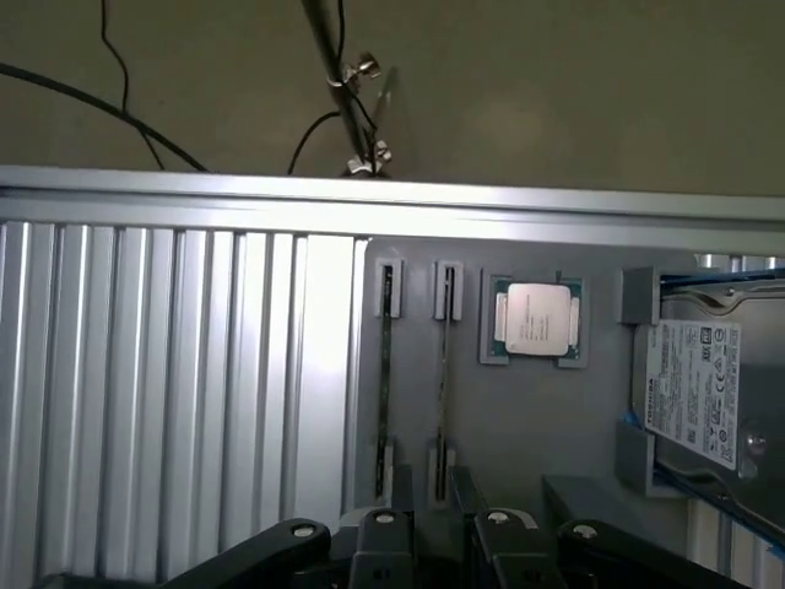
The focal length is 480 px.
Operator: Tell me how wide the square metal-capped processor at column 537, row 307 is. Tell me briefly.
Robot: It's about 3.7 centimeters across.
Operator: Tell me the distance from the viewpoint to the hard drive. Tell me briefly.
Robot: It's roughly 21.6 centimeters from the lens.
Operator: What is the distance between the square metal-capped processor at column 537, row 307 and the hard drive at column 709, row 362, measured point to point? Tell me briefly.
Robot: Just about 9.2 centimeters.
